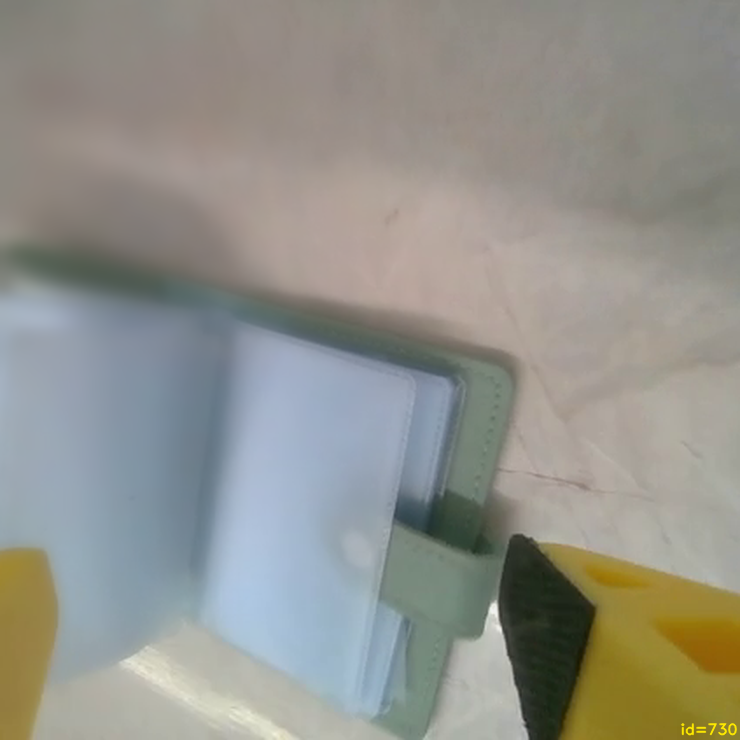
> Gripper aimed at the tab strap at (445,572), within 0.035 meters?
no
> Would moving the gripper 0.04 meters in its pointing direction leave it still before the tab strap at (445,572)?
yes
